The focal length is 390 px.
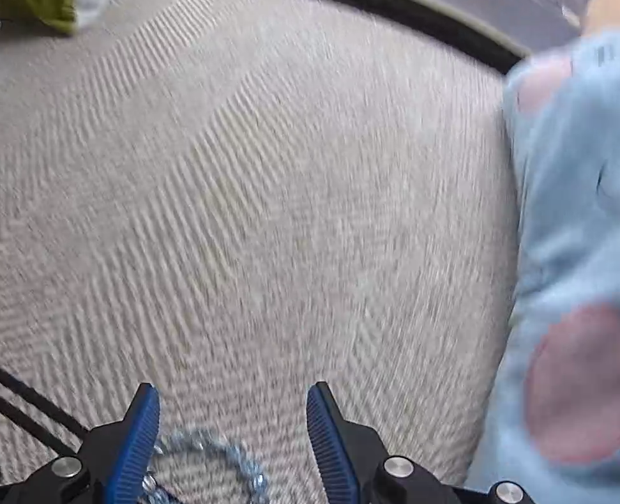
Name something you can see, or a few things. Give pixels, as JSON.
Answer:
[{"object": "pale blue bead bracelet", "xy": [212, 487]}]

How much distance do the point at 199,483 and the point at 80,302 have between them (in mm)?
123

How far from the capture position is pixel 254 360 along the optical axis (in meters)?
0.200

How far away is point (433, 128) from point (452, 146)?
2.4cm

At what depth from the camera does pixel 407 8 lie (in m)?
0.437

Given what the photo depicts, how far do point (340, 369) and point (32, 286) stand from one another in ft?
0.624

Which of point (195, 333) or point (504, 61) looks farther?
point (504, 61)

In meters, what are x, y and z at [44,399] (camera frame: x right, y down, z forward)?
(-0.140, 0.078, 0.163)

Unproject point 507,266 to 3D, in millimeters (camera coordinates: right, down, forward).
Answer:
(152, 6, 271)

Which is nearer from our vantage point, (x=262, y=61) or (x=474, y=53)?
(x=262, y=61)

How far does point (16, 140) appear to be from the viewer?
0.248m

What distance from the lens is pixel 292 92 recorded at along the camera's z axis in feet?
1.043

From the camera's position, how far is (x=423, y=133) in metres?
0.324

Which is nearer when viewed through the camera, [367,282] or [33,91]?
[367,282]

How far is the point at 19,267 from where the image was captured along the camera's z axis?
197mm

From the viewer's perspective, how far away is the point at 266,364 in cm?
20.1

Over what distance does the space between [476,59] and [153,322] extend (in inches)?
19.26

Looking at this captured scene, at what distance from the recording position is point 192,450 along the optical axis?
0.559ft
